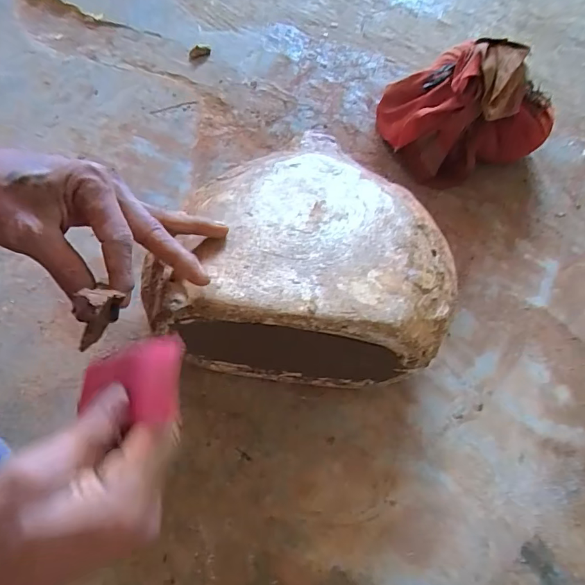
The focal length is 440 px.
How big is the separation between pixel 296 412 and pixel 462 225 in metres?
0.31

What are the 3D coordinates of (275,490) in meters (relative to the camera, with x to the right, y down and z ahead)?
(-0.015, 0.171, 0.378)

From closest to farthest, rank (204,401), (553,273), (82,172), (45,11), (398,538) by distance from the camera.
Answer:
(82,172)
(398,538)
(204,401)
(553,273)
(45,11)

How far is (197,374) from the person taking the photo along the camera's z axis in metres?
0.42

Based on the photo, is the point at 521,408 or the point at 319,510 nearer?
the point at 319,510

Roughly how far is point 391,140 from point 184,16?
15.74 inches

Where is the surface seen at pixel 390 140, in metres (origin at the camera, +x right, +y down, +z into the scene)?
(0.126, -0.196, 0.564)

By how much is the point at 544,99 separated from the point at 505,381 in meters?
0.33

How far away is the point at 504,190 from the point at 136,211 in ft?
1.47

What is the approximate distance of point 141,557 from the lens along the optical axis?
35.0 centimetres

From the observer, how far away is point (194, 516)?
0.37 metres

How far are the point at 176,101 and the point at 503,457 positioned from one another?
1.913 ft

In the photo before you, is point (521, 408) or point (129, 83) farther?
point (129, 83)

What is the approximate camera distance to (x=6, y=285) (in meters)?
0.46

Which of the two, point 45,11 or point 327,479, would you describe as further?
point 45,11

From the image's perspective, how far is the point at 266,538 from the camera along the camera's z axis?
0.36 metres

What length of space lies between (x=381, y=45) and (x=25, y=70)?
51.9 cm

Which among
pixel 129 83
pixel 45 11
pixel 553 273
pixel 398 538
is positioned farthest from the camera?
pixel 45 11

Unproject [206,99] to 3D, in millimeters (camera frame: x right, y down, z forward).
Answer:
(-119, -267, 606)

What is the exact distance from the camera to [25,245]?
0.28 meters

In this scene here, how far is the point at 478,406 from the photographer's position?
16.62 inches

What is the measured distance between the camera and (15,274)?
1.520 ft

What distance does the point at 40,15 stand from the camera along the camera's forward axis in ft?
2.25
